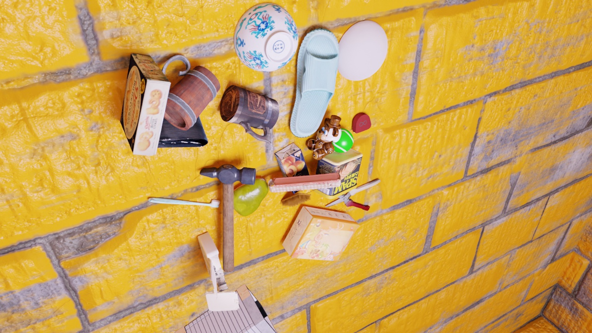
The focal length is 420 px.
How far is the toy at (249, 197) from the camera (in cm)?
108.9
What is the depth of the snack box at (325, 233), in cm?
128.0
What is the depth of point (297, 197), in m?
1.14
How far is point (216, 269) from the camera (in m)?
1.03
